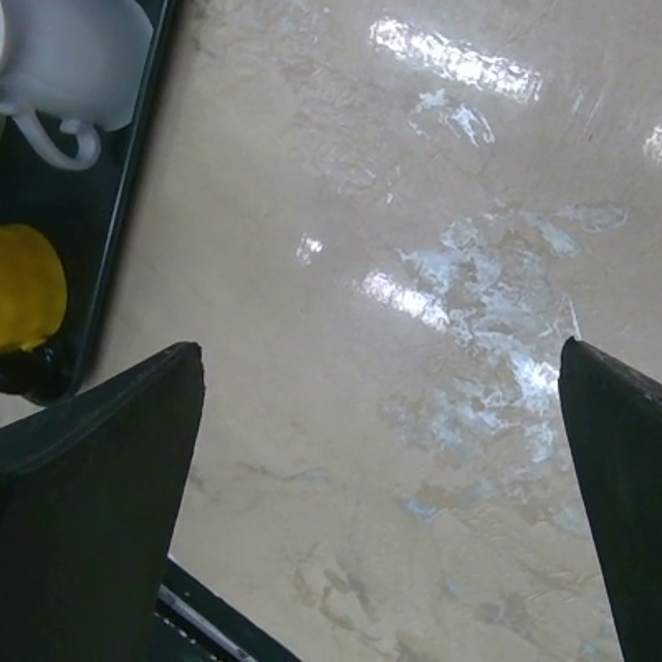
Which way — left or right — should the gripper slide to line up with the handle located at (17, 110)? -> Left
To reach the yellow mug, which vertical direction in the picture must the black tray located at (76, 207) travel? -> Down
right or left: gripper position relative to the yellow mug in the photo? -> Right
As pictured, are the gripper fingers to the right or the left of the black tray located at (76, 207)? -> Right
